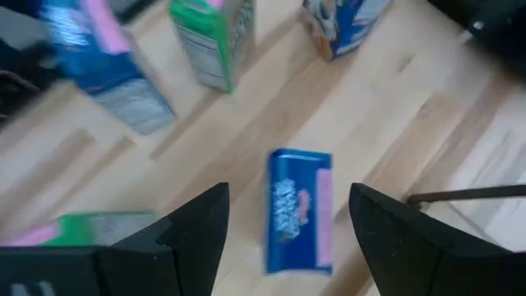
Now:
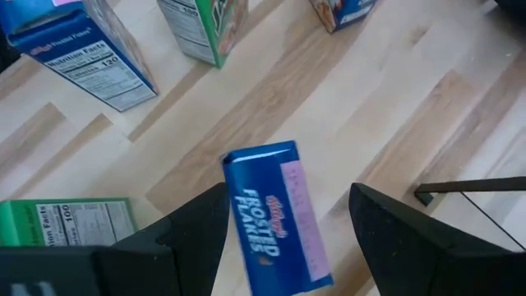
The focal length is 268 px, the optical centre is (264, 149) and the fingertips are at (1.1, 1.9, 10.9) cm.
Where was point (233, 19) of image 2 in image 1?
[244, 53]
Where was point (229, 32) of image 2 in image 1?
[241, 64]
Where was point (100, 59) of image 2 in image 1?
[134, 91]
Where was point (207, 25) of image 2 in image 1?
[223, 60]
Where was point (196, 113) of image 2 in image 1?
[210, 134]
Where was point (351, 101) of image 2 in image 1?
[348, 121]
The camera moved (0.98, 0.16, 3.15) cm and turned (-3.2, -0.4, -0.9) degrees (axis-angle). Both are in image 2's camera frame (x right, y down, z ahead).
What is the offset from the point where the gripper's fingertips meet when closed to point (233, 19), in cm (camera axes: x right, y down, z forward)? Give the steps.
Same point in image 1: (244, 53)
Lens distortion: small, but the parallax is too slight for a reliable depth
Depth ≈ 24.1 cm
Right of the camera ≈ -2.9 cm
Down from the camera ≈ -11.8 cm
From the fingertips = (right, down, depth) − fingertips = (-2.9, -11.8, 24.1) − (1.1, 1.9, 10.9) = (-4.0, -13.7, 13.2) cm
Between the fingers? no
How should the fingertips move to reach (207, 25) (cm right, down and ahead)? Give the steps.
Same point in image 1: (223, 60)
Lens distortion: small
With the camera's turn undone = (223, 60) rotated by (3.2, 0.4, 0.9) degrees = (226, 43)
Parallax in x = 226 − 207 = 19 px
Pixels from centre = 226 − 264 = -38 px
Depth = (focal length × move right − pixels from centre × move ahead) / parallax = (268 × 0.98 − (-38) × 3.15) / 19 = (262.64 − (-119.7)) / 19 = 382.34 / 19 = 20.1 cm
Right of the camera ≈ -4.3 cm
Down from the camera ≈ -9.5 cm
From the fingertips = (right, down, depth) − fingertips = (-4.3, -9.5, 20.1) − (1.1, 1.9, 10.9) = (-5.4, -11.4, 9.2) cm
Between the fingers? no
